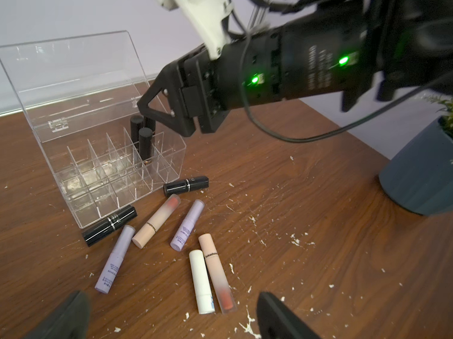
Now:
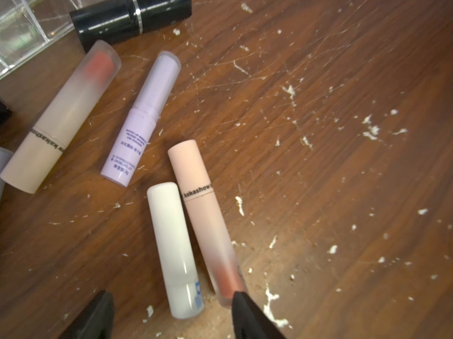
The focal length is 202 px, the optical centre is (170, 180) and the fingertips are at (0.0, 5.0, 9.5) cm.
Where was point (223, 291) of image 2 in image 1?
[225, 306]
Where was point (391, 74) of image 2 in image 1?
[302, 216]
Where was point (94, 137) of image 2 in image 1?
[166, 229]
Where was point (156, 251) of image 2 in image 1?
[192, 282]
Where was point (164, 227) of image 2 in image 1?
[196, 269]
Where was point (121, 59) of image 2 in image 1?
[180, 200]
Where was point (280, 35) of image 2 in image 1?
[246, 196]
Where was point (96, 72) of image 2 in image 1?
[172, 204]
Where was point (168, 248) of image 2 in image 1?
[198, 279]
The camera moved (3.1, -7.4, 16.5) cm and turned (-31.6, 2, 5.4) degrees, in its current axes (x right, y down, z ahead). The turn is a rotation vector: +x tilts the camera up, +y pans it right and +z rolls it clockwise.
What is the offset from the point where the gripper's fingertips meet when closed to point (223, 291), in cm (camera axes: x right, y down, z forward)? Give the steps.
Same point in image 1: (225, 306)
Lens distortion: small
Corrected for the turn = (225, 306) rotated by (31.6, -2, -5.4) degrees = (215, 177)
Shift in y = 177 - 291 = -114 px
Pixels from centre = 177 - 180 = -3 px
Depth = (focal length × move down - pixels from centre × move ahead) / shift = (202 × (-7.4) - (-3) × 16.5) / (-114) = (-1494.8 - (-49.5)) / (-114) = -1445.3 / (-114) = 12.7 cm
Right of the camera ≈ 3.3 cm
Down from the camera ≈ 6.5 cm
Offset = (right, down, depth) - fingertips = (3.3, 6.5, 12.7) - (0.0, 5.0, 9.5) = (3.3, 1.5, 3.2) cm
Between the fingers? no
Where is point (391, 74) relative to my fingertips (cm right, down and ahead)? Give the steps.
Same point in image 1: (302, 216)
Lens distortion: small
Corrected for the turn = (302, 216) rotated by (31.6, -2, -5.4) degrees = (299, 87)
Shift in x = 299 - 391 = -92 px
Pixels from centre = 299 - 170 = 129 px
Depth = (focal length × move right - pixels from centre × move ahead) / shift = (202 × 3.1 - 129 × 16.5) / (-92) = (626.2 - 2128.5) / (-92) = -1502.3 / (-92) = 16.3 cm
Right of the camera ≈ 17.9 cm
Down from the camera ≈ -8.2 cm
Offset = (right, down, depth) - fingertips = (17.9, -8.2, 16.3) - (0.0, 5.0, 9.5) = (17.9, -13.2, 6.8) cm
Between the fingers? no
